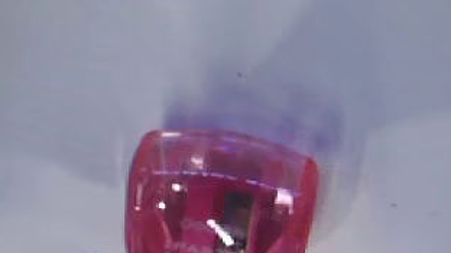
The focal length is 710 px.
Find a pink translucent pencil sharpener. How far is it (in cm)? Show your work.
Location: (218, 213)
Opposite edges: (126, 211), (304, 249)
Apparent size = √((304 − 126)² + (249 − 211)²) = 182 px
Actual size ≈ 3.6 cm
Distance = focal length × actual size ÷ apparent size = 710 × 3.6 ÷ 182 = 14.0 cm
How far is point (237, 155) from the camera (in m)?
0.139
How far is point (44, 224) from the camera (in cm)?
16.7
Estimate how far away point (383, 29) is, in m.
0.134
